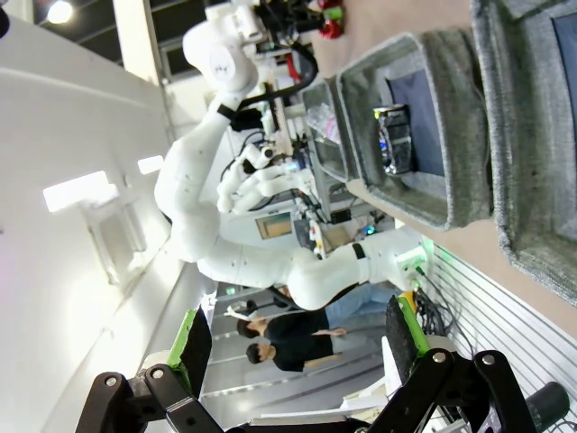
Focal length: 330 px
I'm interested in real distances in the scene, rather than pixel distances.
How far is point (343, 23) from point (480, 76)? Around 44.9 centimeters
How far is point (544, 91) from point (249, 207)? Around 237.8 centimeters
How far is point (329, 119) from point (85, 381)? Around 238.5 centimeters
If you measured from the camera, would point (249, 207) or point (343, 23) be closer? Point (343, 23)
